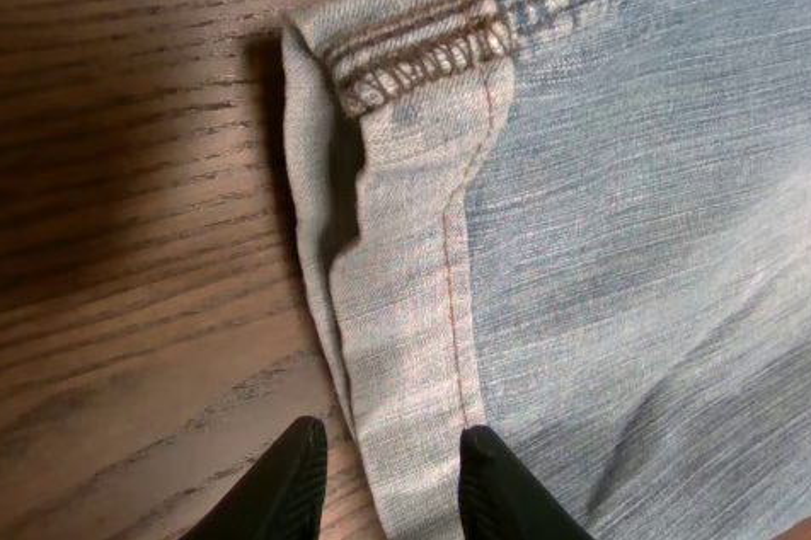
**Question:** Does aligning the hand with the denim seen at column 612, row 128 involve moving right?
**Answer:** Yes.

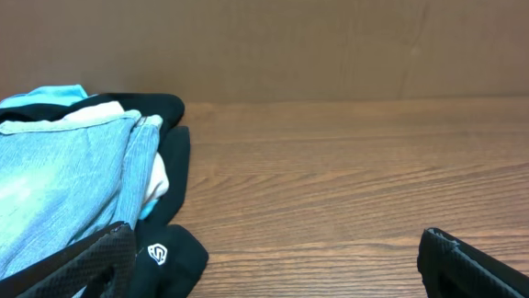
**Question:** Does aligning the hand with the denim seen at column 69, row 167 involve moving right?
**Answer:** No.

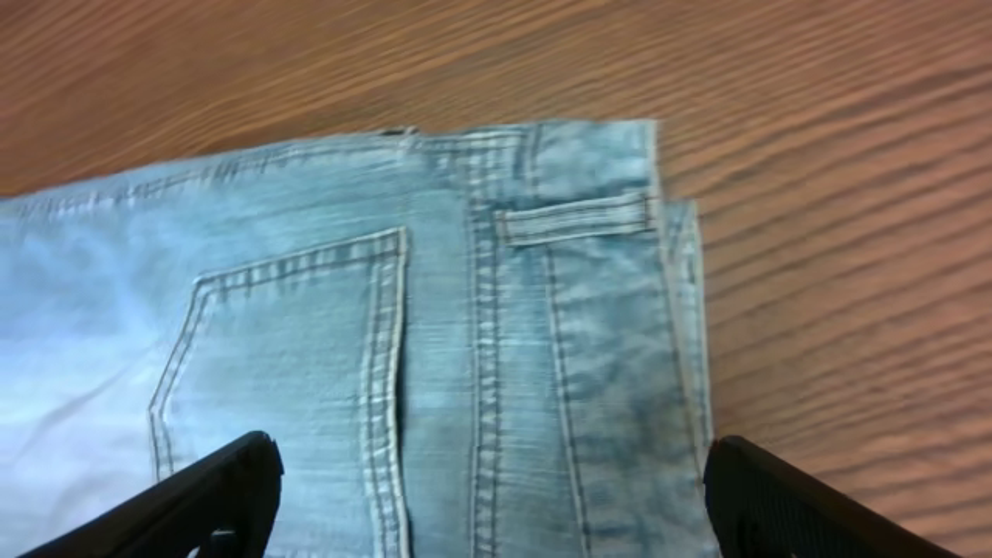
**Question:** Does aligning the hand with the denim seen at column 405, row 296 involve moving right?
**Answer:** No.

